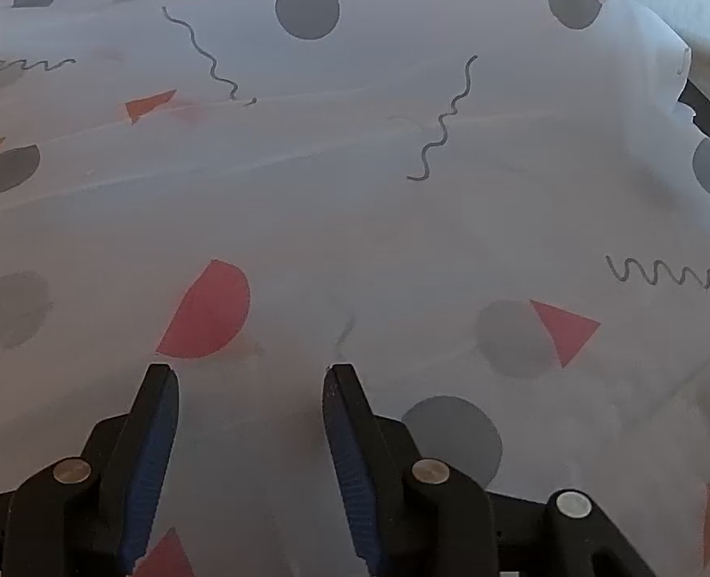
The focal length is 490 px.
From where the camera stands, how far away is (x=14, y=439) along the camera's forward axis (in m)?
0.11

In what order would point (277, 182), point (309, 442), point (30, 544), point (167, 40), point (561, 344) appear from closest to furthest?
point (30, 544) → point (309, 442) → point (561, 344) → point (277, 182) → point (167, 40)

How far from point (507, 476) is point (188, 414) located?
0.09 meters

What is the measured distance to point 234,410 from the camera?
12.7cm

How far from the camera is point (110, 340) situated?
0.432ft

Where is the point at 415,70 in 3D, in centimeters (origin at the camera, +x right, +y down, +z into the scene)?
(3.3, -10.2, 21.8)

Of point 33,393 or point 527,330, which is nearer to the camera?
point 33,393

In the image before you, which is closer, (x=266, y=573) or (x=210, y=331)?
(x=266, y=573)

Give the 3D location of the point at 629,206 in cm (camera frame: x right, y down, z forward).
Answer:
(13.0, -3.4, 20.2)

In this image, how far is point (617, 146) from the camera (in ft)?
0.73

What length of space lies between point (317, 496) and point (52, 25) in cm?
29.1

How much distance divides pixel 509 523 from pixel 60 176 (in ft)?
0.62

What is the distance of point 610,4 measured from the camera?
0.20 meters

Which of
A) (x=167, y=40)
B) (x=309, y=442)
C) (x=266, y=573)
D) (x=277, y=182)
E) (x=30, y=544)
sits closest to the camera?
(x=30, y=544)

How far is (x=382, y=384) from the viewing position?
0.14m

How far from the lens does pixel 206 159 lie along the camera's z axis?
0.589 feet

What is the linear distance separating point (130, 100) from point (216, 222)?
0.09m

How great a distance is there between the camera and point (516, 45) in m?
0.21

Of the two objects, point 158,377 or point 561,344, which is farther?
point 561,344

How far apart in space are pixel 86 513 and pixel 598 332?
6.38 inches

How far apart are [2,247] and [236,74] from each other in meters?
0.13

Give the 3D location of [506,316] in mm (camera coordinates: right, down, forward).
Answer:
(51, 10, 159)

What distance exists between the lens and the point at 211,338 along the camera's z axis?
0.453ft
